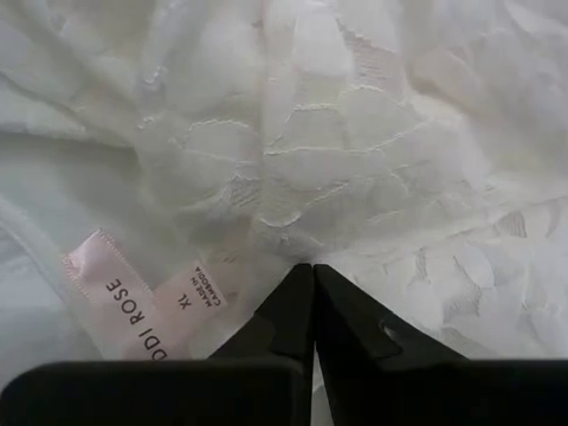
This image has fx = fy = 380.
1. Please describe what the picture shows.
The picture shows a close view of a white, lace-like garment with pale pink labels at the lower left and the dark gripper at the bottom edge.
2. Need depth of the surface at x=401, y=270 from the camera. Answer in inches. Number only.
5
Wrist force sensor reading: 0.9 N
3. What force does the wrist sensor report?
0.9 N
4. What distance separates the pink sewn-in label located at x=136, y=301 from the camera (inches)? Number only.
4
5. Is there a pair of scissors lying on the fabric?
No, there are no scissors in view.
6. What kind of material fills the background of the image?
White, textured, lace-like fabric
